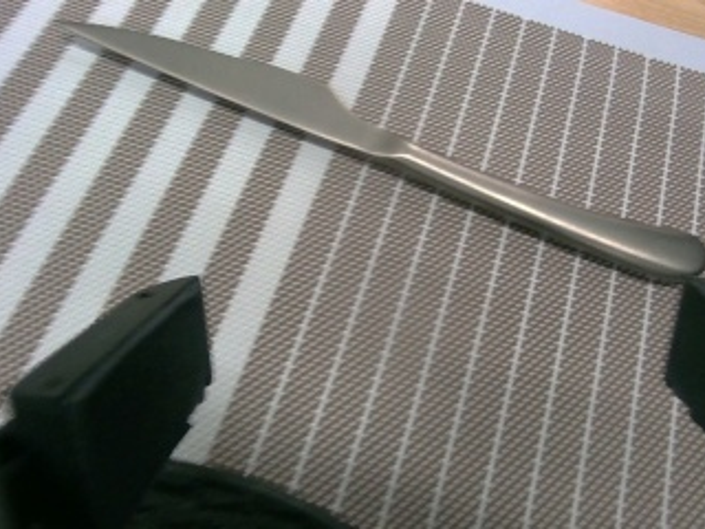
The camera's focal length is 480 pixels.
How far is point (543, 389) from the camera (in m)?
0.143
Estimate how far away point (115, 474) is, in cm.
6.6
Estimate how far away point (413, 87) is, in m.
0.174
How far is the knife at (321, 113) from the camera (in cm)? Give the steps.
Actual size ~ 22.0 cm
Edges: (110, 26), (703, 270)
Size in pixels = sqrt((703 - 110)**2 + (270 - 26)**2) = 641 px
Distance from the camera = focal length * actual size / size in pixels = 480 * 22.0 / 641 = 16.5 cm
